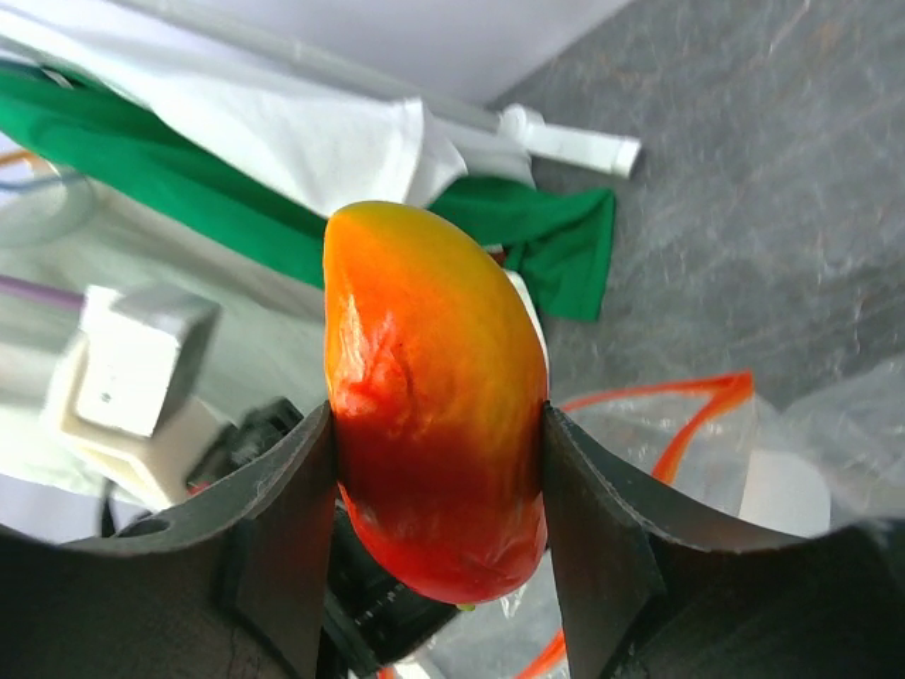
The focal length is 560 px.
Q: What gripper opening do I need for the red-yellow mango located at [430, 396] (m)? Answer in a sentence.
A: The red-yellow mango located at [430, 396] measures 0.052 m across.
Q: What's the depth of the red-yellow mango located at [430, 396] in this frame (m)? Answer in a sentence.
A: The depth of the red-yellow mango located at [430, 396] is 0.122 m.
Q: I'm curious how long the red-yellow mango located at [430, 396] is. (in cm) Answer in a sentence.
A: Lengthwise, the red-yellow mango located at [430, 396] comes in at around 9.7 cm.
